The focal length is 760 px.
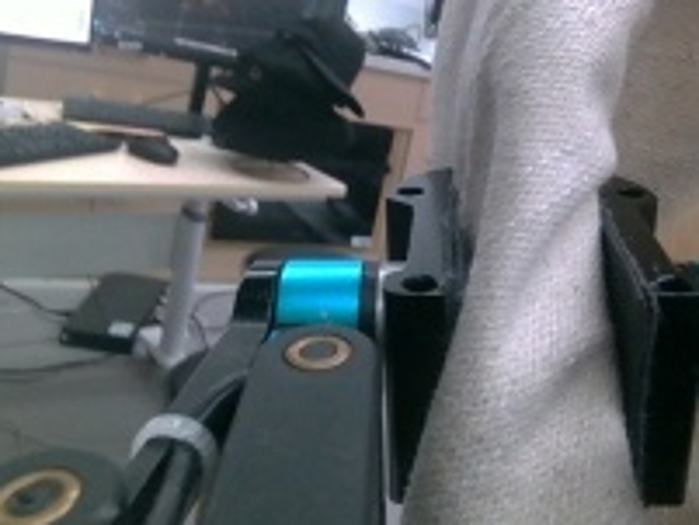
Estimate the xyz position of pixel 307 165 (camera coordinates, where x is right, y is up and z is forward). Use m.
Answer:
(-0.086, 0.213, 1.650)

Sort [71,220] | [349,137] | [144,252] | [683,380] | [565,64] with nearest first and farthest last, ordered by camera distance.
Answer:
[683,380] → [565,64] → [349,137] → [71,220] → [144,252]

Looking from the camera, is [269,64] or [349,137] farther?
[349,137]

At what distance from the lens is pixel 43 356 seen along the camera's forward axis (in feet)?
6.476

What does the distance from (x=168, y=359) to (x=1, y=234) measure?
0.508 metres

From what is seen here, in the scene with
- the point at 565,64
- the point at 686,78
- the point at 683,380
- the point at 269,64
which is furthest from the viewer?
the point at 269,64

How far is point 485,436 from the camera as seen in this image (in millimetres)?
86

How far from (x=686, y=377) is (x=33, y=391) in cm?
191.7

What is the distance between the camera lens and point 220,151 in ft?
5.340

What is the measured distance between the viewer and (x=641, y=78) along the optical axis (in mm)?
139

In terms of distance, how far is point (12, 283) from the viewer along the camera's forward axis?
2328 millimetres

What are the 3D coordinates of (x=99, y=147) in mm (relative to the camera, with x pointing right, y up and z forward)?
(-445, 209, 1403)

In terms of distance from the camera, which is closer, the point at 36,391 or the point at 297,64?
the point at 297,64

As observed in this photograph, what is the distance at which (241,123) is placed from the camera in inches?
57.21

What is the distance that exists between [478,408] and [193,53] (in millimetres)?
1672

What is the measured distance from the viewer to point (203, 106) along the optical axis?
1819 millimetres

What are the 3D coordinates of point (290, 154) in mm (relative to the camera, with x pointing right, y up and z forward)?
(-111, 212, 1482)

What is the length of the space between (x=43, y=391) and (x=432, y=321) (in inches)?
74.86

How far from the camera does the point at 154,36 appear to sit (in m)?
1.609

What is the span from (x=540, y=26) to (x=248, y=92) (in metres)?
1.369

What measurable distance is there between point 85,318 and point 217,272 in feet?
1.837

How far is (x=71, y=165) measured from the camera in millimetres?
1299

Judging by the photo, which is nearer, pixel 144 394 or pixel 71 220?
pixel 71 220
